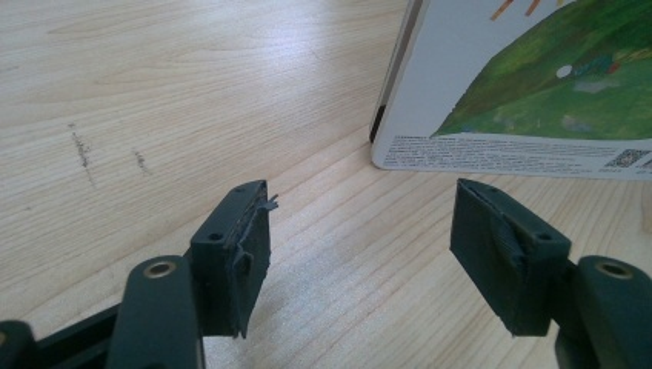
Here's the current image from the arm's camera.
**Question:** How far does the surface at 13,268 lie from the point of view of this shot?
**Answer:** 12 cm

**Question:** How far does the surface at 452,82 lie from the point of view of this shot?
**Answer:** 13 cm

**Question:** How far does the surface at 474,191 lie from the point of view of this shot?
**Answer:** 9 cm

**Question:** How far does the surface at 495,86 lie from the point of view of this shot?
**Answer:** 13 cm

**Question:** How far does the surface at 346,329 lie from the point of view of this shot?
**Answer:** 13 cm

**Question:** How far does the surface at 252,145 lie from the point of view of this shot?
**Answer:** 17 cm

